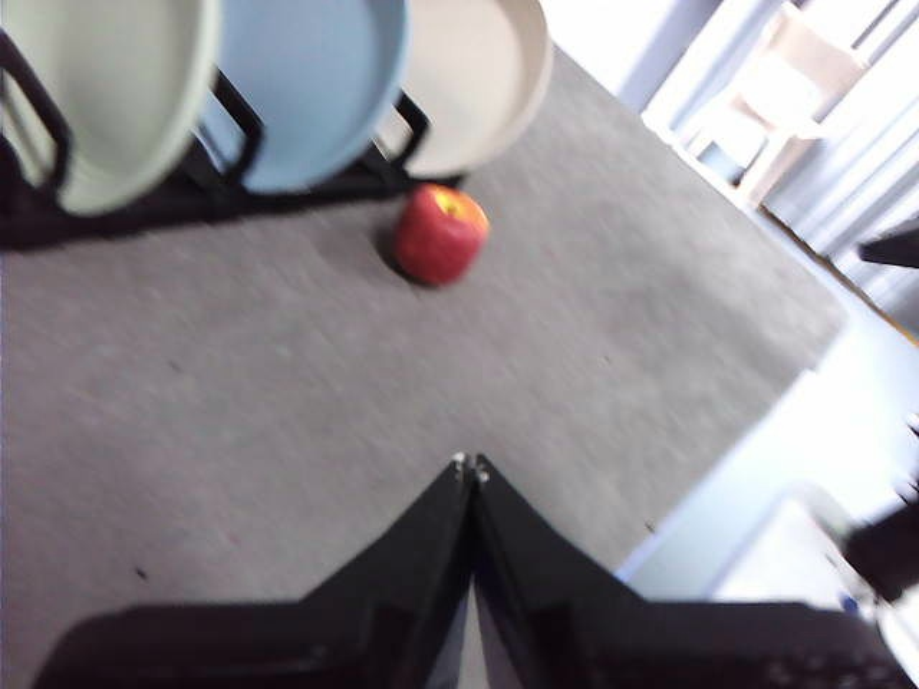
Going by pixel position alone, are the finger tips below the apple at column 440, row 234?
Yes

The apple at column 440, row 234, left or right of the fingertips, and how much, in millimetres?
Left 22mm

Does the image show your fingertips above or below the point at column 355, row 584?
Above

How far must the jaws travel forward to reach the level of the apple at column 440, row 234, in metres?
Roughly 0.356m

